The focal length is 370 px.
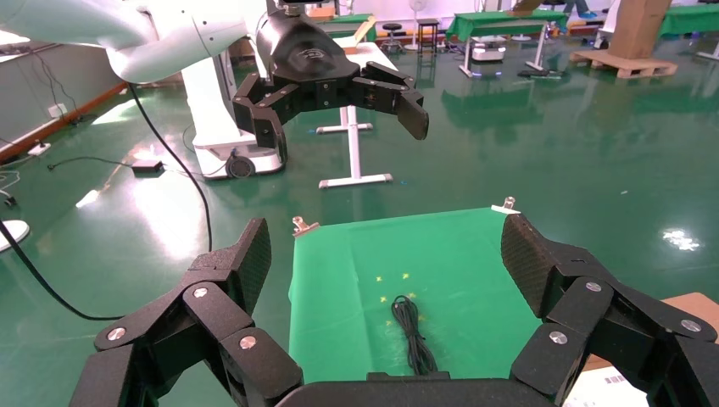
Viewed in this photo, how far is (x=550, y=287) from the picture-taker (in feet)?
0.376

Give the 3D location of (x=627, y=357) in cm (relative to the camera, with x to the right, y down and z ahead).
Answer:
(6.9, 3.9, 9.5)

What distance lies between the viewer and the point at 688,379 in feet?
0.256

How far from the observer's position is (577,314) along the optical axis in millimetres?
89

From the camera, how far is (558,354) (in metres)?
0.076

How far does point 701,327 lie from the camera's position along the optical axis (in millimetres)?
86

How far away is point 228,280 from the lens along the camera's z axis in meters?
0.108

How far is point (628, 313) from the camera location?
3.79 inches

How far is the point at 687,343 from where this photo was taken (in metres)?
0.081

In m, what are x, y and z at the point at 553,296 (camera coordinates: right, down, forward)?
(0.059, 0.027, 0.114)

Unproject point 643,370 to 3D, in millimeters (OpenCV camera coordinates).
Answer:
(72, 42, 94)

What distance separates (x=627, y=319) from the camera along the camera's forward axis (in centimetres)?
9.5
